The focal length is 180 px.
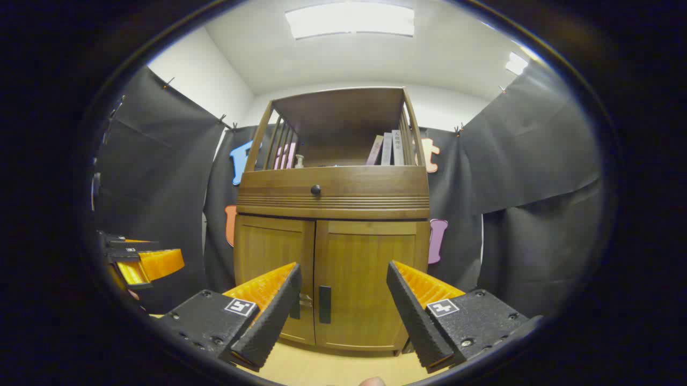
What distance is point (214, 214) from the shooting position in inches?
31.48

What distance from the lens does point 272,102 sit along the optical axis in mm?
644

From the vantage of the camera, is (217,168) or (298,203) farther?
(217,168)

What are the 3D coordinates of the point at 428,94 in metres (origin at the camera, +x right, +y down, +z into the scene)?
(0.947, -1.313, 1.429)

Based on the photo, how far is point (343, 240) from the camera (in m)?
0.39

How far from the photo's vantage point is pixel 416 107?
1259mm

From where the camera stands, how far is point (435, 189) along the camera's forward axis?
1.02 m

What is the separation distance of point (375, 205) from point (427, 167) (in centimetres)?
85.9

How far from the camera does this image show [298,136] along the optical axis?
0.92m

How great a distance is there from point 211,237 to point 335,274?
2.829ft

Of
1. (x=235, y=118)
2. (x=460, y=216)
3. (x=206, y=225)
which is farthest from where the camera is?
(x=235, y=118)

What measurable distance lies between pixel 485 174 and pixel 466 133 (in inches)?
16.92

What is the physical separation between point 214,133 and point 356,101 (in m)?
0.96

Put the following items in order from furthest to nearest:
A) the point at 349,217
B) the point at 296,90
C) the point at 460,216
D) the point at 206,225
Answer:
the point at 296,90
the point at 460,216
the point at 206,225
the point at 349,217

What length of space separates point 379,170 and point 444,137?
1.07m

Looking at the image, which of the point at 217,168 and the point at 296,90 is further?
the point at 296,90

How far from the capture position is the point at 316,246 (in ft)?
1.30

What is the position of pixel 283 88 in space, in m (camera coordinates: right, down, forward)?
(-0.799, -1.618, 1.719)

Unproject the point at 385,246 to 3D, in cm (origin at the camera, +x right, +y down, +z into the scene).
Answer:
(9.4, 12.8, 37.1)

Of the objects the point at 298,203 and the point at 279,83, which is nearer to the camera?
the point at 298,203

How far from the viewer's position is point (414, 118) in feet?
1.61

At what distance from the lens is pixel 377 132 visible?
833 millimetres

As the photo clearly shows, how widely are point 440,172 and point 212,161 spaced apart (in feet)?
4.98
